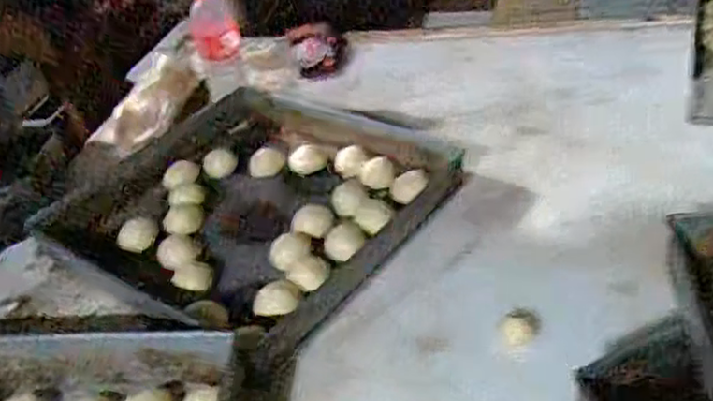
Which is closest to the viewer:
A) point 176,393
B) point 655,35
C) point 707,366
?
point 707,366

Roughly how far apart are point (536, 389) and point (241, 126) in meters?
0.613

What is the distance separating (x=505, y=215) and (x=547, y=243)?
0.212ft

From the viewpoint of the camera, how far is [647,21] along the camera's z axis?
1291 mm

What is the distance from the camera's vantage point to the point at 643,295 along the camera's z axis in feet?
2.441

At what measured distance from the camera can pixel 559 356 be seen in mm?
704

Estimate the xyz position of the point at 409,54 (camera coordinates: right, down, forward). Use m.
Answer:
(0.099, -0.272, 1.307)

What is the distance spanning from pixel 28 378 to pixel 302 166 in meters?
0.461

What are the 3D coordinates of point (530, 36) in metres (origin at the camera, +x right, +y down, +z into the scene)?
(0.328, -0.310, 1.318)

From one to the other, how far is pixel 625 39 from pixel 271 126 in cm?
67.7

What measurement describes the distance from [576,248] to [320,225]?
31.3 cm

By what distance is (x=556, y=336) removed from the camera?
0.726m

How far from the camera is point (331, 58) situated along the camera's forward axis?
1.312m

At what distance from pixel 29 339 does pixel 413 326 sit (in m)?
0.410

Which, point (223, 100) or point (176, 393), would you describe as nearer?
point (176, 393)

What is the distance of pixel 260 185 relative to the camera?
1005 millimetres

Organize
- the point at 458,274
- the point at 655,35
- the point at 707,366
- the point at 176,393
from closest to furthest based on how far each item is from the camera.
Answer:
the point at 707,366
the point at 176,393
the point at 458,274
the point at 655,35

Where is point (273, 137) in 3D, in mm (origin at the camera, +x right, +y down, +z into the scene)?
(-126, -96, 1065)

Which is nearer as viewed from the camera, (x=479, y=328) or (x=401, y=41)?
(x=479, y=328)

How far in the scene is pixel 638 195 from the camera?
0.906 m

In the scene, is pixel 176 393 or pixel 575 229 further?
pixel 575 229

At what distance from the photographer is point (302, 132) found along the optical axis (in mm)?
1064

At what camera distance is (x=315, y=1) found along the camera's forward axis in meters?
1.368
